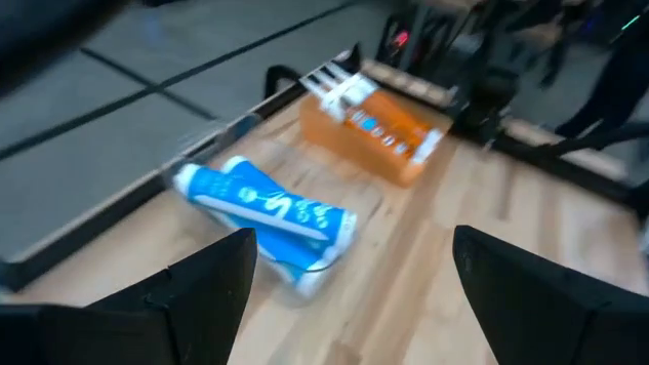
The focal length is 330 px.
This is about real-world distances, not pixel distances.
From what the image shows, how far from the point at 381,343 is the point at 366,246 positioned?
0.14 metres

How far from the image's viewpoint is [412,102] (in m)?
0.82

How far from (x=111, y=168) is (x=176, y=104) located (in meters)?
0.64

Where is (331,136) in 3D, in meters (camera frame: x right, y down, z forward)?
(0.014, -0.084, 0.616)

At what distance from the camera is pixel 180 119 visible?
2.01m

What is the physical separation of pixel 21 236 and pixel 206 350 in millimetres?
1733

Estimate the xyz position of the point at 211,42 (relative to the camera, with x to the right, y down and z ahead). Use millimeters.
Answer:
(-924, -1147, 2727)

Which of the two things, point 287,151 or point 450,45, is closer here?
point 287,151

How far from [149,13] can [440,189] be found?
327.9cm

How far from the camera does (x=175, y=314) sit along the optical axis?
6.2 centimetres

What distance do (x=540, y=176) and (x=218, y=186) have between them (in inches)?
26.35

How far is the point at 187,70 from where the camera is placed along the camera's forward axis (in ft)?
7.83

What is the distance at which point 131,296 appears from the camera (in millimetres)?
63

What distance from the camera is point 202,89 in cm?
226.8

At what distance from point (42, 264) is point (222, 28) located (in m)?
3.01

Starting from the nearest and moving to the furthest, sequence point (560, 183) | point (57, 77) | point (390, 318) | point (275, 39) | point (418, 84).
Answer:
point (390, 318) → point (560, 183) → point (418, 84) → point (57, 77) → point (275, 39)

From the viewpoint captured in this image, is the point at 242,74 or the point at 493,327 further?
the point at 242,74

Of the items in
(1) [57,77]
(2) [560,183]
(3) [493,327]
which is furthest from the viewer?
(1) [57,77]

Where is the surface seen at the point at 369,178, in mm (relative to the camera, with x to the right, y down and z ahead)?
(82, -6, 604)

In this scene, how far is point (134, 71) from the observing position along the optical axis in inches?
88.98

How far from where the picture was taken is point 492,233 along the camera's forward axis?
0.56m

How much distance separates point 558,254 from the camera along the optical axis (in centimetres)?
54.8

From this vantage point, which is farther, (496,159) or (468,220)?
(496,159)
